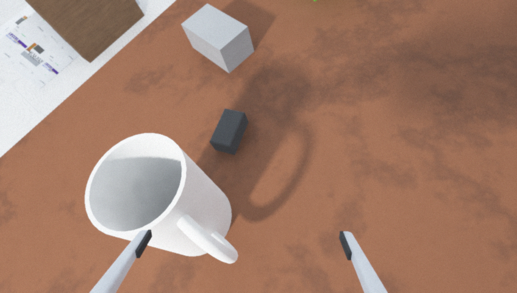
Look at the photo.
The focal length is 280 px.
How far left or right should I steer the arm to line up with the block near [219, 37]? In inches, please.
1.8 to the left
To reach the block near [229, 131], how far do I go left or right, up or down, forward or back? In inches, please.
1.0 to the left, 0.4 up and 6.2 forward
Which way is the mug from the fingertips, left or right, and how far? In inches, please.
3.8 to the left
How much left-right adjustment before the fingers are lined up with the spot at [207, 142]? In inches, please.
2.2 to the left
